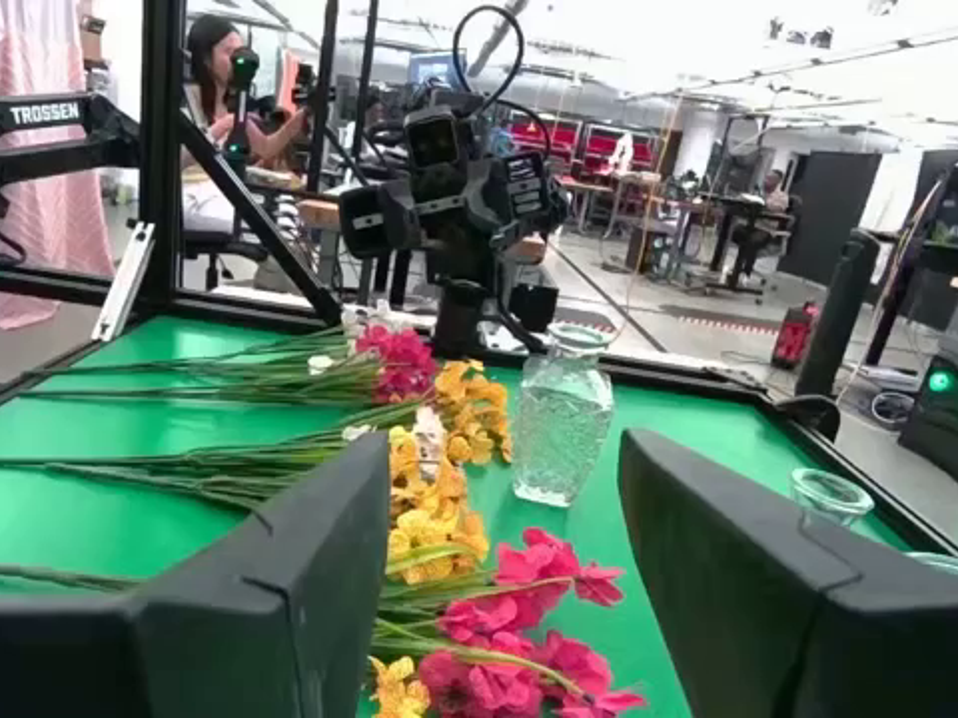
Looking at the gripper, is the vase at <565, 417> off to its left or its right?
right
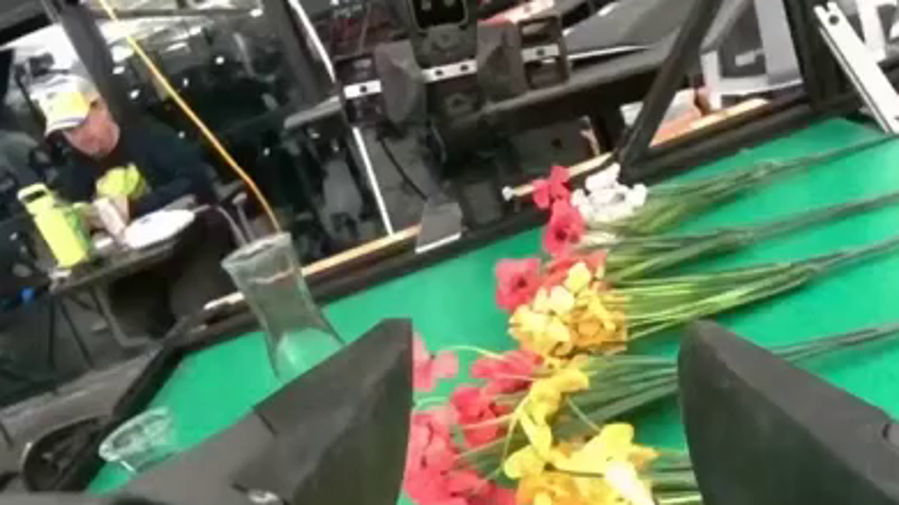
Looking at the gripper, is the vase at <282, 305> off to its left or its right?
left
